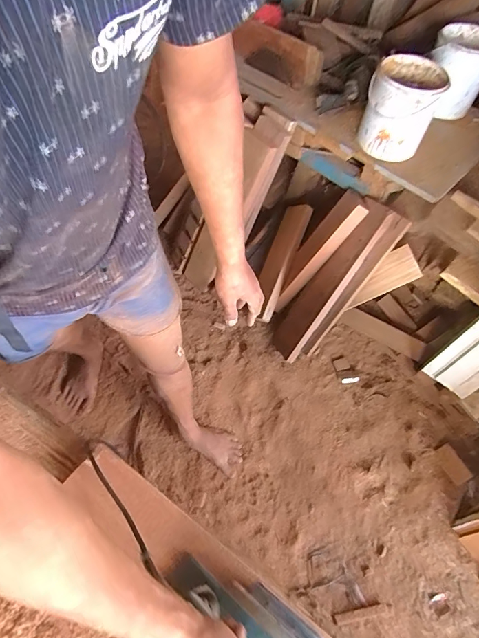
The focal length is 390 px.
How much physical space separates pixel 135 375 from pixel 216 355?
28.5 centimetres

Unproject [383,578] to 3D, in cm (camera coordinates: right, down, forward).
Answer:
(40.3, 72.7, 109.8)

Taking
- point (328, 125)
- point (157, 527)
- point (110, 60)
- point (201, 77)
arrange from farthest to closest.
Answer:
1. point (328, 125)
2. point (157, 527)
3. point (201, 77)
4. point (110, 60)

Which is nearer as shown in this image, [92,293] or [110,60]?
[110,60]

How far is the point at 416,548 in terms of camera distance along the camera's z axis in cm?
113.4

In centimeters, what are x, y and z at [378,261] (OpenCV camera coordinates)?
(42.6, -17.6, 120.5)

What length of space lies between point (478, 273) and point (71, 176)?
1.122 metres

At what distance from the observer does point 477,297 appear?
42.91 inches

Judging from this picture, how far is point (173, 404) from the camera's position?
1065mm

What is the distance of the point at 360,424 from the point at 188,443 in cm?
56.8

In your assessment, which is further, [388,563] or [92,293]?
[388,563]

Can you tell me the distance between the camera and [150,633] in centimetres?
34.4

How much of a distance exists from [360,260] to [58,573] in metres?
1.149

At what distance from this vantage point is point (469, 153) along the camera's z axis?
1.117 meters

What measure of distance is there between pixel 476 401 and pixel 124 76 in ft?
4.582

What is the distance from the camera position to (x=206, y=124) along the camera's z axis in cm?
46.1

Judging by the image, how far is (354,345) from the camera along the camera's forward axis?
144.3 centimetres

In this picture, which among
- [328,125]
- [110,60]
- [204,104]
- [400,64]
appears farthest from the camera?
[328,125]

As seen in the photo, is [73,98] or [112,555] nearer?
[73,98]

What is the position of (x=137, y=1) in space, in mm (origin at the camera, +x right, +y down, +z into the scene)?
(-61, -191, 235)

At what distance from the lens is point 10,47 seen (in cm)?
20.5

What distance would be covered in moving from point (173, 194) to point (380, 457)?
44.93 inches

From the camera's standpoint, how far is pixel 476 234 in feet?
3.701
